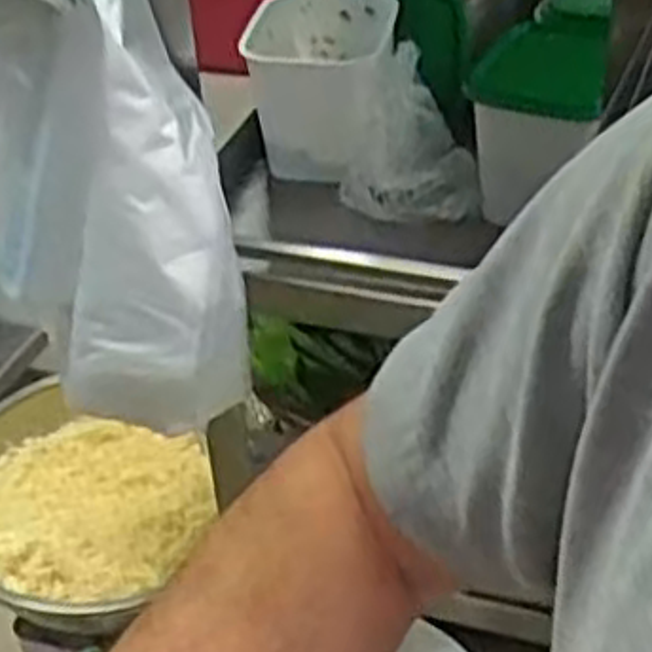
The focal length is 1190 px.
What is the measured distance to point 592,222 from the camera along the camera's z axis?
11.16 inches

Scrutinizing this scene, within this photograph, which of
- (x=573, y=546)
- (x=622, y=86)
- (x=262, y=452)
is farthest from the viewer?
(x=262, y=452)

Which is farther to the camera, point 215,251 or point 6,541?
point 6,541

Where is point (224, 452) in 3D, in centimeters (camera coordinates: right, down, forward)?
(-9.0, 11.3, 106.7)

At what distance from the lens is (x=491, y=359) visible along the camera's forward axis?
32.9 centimetres

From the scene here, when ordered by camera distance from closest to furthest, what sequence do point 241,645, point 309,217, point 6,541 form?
point 241,645
point 309,217
point 6,541

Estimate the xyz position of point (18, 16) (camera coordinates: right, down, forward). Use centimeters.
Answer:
(-18.7, -18.9, 73.4)

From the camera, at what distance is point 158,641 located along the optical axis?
14.57 inches

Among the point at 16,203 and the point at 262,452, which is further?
the point at 262,452

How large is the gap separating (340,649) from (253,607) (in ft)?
0.101

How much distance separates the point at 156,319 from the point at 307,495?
40.1 cm

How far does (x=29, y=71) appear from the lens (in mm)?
752

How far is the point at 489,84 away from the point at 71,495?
0.708 meters

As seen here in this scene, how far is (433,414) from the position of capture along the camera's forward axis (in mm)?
346

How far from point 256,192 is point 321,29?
7.07 inches

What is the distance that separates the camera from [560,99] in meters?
0.878

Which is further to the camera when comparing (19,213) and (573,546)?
(19,213)

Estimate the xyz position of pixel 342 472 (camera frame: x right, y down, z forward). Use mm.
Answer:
(5, 49, 398)

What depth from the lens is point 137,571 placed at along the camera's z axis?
3.912 ft

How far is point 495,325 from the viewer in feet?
1.079

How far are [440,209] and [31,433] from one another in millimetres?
646

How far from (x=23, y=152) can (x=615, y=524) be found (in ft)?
1.796

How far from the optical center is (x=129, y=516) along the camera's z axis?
1.258 meters
